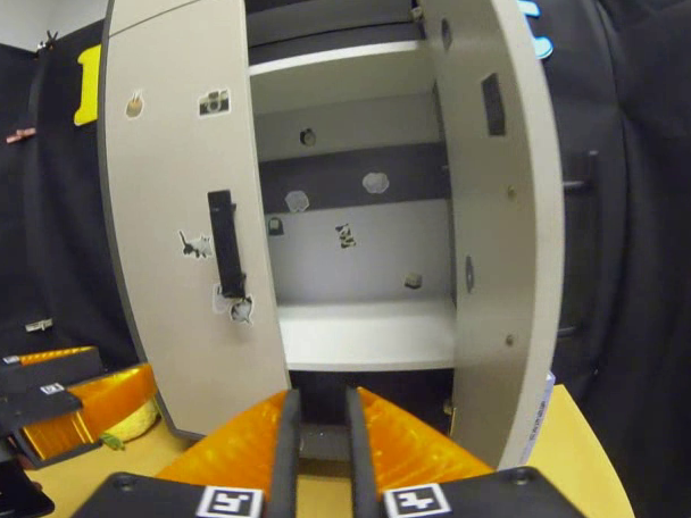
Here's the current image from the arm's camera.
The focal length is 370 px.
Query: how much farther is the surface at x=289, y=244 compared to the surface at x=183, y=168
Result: Around 13.2 in, I think.
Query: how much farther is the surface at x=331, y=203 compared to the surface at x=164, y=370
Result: Around 8.2 in, I think.
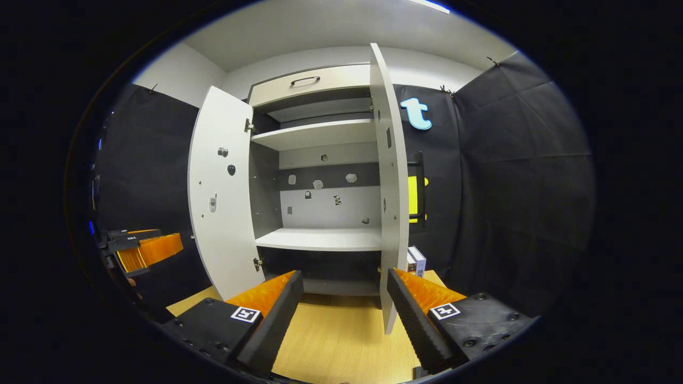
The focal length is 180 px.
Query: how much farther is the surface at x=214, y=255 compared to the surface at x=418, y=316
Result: Around 11.4 in, I think.
